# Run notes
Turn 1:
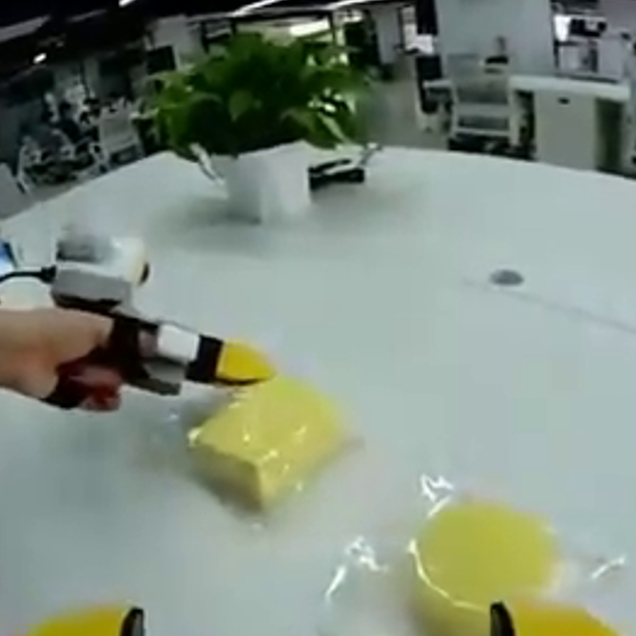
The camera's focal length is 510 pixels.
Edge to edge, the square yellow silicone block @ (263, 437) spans 3.8 inches.
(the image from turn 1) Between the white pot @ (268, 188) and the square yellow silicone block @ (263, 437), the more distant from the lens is the white pot.
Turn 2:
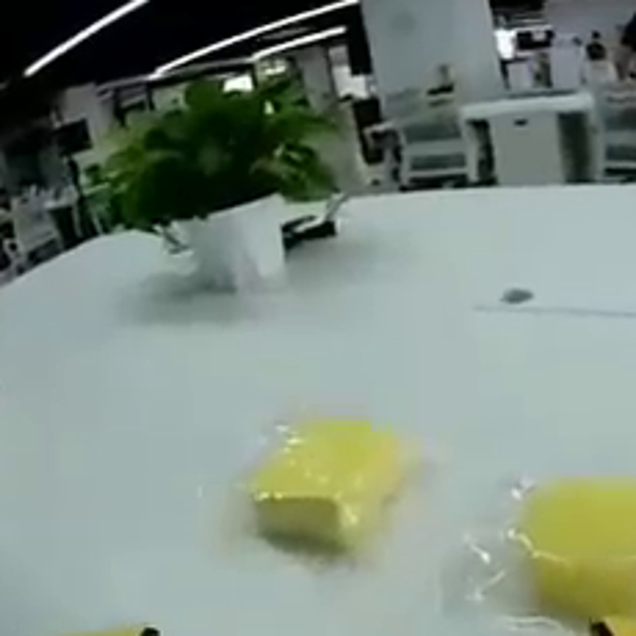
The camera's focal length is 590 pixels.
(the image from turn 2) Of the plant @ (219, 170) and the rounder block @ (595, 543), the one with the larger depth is the plant.
